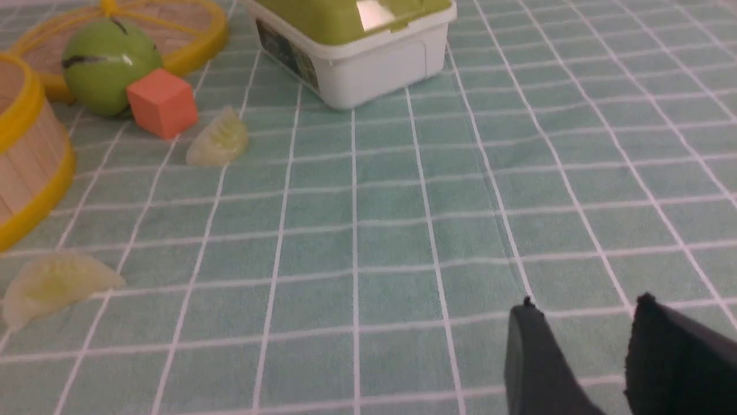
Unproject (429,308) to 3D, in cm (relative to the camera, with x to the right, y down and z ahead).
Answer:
(3.3, 5.4, 28.0)

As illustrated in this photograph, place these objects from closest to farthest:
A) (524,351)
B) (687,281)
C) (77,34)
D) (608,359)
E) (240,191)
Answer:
(524,351) < (608,359) < (687,281) < (240,191) < (77,34)

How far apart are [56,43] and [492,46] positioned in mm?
426

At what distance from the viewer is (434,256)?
12.16 inches

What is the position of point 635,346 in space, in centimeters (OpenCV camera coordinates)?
(5.3, 2.8, 10.3)

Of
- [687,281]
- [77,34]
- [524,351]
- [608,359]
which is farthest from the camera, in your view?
[77,34]

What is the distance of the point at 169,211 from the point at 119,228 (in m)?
0.033

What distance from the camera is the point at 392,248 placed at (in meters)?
0.316

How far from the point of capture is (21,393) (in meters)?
0.262

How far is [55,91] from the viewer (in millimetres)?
480

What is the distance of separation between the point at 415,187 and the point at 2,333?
257mm

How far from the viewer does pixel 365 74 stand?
1.392 ft

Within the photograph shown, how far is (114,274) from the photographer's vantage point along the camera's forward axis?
30.9cm

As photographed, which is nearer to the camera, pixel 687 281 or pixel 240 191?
pixel 687 281

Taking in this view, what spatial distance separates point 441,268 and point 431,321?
38 millimetres

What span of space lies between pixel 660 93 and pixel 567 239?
0.653ft

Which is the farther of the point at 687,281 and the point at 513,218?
the point at 513,218

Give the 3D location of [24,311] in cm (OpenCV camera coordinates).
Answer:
(-19.1, 5.8, 29.5)

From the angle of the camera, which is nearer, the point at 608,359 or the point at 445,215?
the point at 608,359

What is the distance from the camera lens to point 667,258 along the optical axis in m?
0.293

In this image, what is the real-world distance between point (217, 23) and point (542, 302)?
1.426 feet

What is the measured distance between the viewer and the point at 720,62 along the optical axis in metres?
0.456

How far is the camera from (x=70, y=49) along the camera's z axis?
16.49 inches
